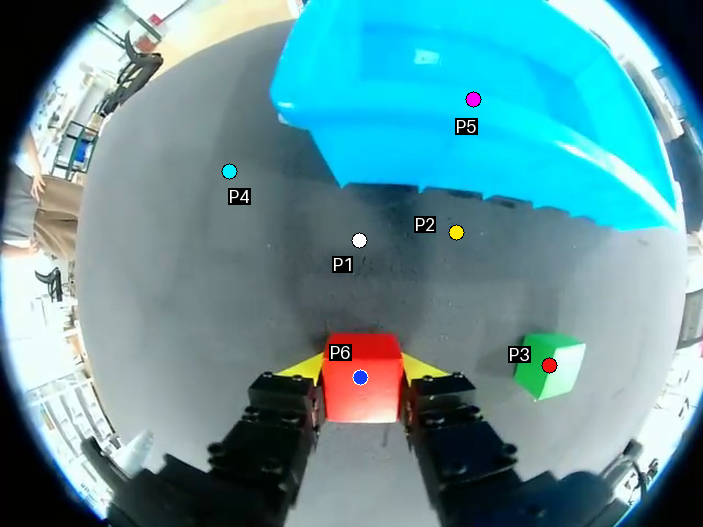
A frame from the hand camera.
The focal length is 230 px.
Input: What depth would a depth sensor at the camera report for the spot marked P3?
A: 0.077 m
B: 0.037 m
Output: A
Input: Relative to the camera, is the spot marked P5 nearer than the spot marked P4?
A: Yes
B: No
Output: A
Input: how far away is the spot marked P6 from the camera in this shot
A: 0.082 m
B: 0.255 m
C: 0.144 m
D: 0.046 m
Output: A
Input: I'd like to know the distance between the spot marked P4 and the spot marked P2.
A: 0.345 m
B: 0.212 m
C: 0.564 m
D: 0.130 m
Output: D
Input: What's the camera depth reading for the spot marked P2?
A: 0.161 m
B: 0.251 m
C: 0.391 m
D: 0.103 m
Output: D
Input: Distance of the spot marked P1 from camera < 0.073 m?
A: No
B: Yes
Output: A
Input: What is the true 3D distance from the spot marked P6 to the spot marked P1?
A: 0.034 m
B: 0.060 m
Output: B
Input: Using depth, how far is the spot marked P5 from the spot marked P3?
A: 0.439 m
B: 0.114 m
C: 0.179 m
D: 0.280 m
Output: B
